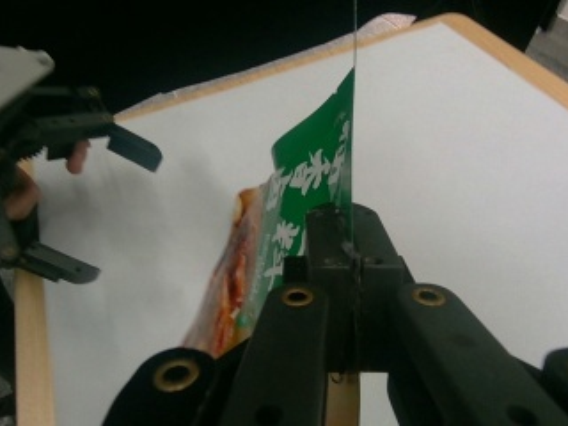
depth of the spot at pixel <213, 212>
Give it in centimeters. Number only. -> 33.3
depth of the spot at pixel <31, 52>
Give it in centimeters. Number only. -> 21.4
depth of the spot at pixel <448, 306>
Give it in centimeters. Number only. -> 6.7
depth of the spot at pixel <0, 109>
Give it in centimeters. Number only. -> 20.5
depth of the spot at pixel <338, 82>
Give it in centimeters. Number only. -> 42.3
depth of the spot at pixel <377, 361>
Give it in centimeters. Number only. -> 8.0
